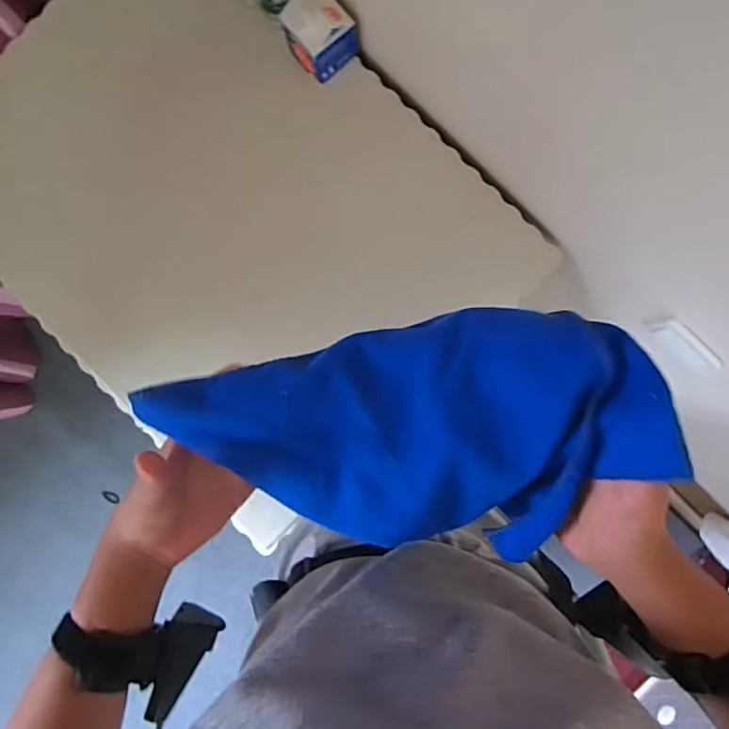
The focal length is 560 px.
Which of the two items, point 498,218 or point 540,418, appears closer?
point 540,418

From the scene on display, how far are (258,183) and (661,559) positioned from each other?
0.717 meters

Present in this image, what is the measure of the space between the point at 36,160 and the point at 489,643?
0.809 metres

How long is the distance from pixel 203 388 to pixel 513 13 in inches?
23.49

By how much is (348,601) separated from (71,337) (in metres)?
0.604

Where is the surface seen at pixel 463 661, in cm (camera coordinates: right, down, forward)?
(5.5, 16.4, 31.1)

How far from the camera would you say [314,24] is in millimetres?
708

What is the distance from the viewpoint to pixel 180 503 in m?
0.380

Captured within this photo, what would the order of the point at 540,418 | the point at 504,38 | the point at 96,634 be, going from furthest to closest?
the point at 504,38 > the point at 96,634 > the point at 540,418

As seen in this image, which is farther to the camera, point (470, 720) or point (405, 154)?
point (405, 154)

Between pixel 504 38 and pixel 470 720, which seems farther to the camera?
pixel 504 38

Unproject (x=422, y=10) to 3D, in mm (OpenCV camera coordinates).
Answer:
(73, -445, 711)

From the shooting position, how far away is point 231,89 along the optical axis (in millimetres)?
799

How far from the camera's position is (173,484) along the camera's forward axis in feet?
1.225

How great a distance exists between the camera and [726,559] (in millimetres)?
1137

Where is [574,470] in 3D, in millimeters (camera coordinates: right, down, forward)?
(114, 57, 306)

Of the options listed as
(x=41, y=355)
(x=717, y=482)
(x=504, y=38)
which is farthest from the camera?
(x=41, y=355)

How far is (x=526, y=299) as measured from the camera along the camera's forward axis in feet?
2.596

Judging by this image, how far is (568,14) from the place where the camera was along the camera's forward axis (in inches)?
25.07

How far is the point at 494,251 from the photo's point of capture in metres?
0.805

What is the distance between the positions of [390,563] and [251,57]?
71.1 centimetres

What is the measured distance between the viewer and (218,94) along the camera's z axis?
79.9 centimetres

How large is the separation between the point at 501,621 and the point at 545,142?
0.609 meters
